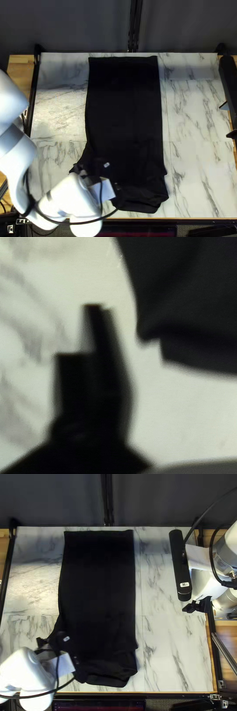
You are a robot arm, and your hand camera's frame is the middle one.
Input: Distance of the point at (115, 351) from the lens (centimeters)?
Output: 12 centimeters
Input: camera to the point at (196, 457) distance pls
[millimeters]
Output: 321 millimeters
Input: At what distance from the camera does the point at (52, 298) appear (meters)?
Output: 0.31 meters
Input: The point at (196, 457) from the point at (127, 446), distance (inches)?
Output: 9 inches
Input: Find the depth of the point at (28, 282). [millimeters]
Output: 310 millimeters
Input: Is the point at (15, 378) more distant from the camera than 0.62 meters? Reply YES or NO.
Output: NO
